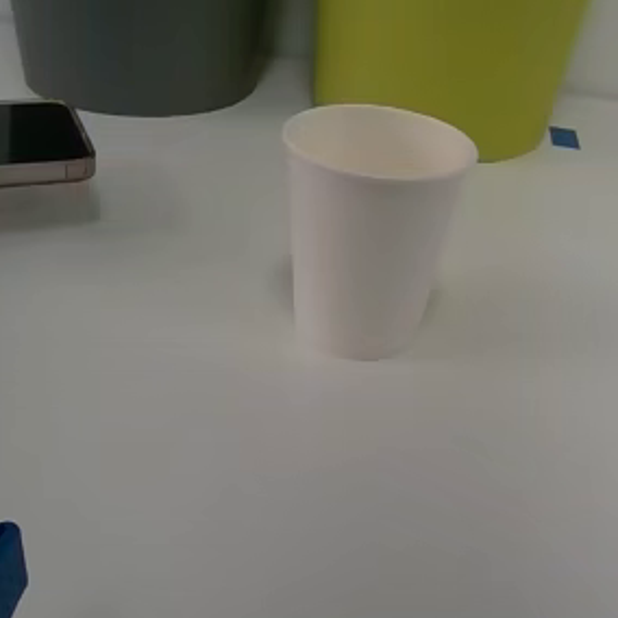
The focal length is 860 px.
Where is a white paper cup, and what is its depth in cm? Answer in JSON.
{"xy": [371, 214], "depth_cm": 29.2}
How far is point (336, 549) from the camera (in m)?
0.255
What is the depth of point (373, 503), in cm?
27.2
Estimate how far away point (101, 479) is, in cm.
26.9
